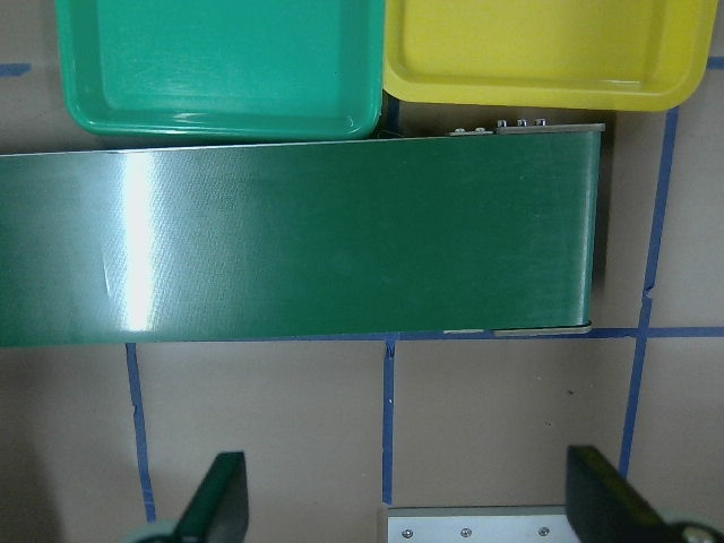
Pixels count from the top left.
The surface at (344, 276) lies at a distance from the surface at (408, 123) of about 145mm.
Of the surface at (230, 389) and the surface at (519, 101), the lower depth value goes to the surface at (519, 101).
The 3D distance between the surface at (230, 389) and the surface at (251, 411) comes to 30mm.
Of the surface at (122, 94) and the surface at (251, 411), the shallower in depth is the surface at (122, 94).
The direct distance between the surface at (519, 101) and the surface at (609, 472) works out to 349mm.
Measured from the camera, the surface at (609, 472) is 127mm away.
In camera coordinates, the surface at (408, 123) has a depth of 446mm.
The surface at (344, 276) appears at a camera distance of 405mm.
